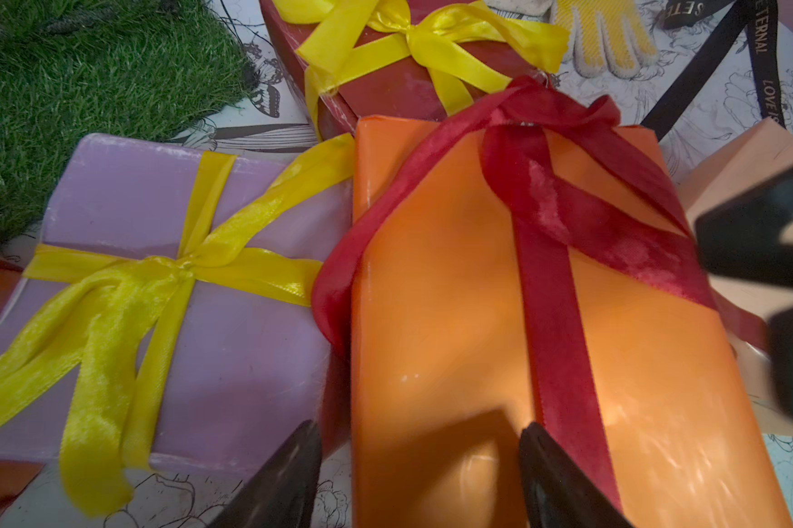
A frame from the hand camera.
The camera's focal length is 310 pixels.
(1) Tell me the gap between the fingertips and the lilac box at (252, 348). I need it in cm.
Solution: It's 7.5 cm.
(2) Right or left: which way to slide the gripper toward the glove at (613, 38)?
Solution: For the glove at (613, 38), it's right.
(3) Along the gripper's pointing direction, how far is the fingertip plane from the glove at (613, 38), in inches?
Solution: I'd say 12.9 in.
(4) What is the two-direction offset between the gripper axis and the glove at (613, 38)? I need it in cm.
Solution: Go 20.3 cm to the right and 14.4 cm up.
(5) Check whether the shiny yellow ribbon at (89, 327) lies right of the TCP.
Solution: no
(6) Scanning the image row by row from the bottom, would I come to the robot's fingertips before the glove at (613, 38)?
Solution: Yes.
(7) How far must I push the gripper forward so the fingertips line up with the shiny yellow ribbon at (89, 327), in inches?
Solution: Roughly 1.1 in ahead of the tips.
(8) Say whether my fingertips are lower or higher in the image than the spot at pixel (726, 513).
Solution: The fingertips are higher in the image.
